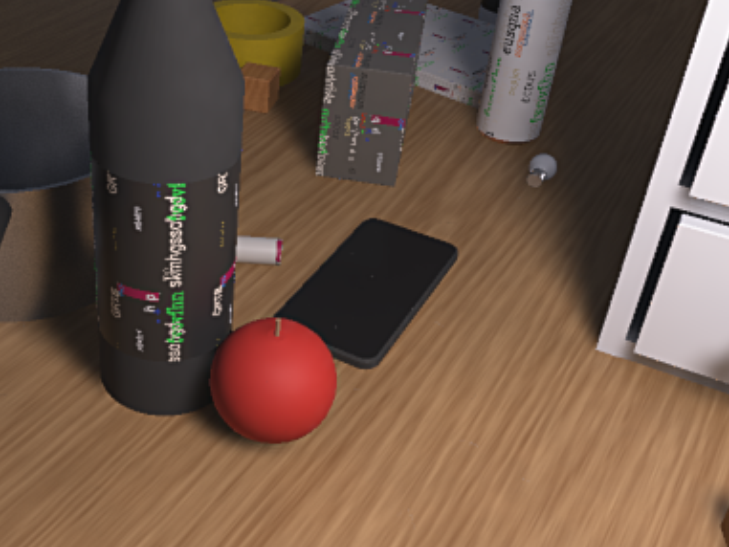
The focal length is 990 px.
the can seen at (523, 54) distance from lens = 31.4 inches.
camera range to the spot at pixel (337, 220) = 28.5 inches.
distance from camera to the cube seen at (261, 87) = 32.9 inches.
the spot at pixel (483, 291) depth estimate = 26.5 inches.
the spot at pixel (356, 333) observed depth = 23.9 inches.
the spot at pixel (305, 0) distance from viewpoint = 42.5 inches.
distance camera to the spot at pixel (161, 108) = 17.0 inches.
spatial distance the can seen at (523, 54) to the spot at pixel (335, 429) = 15.1 inches.
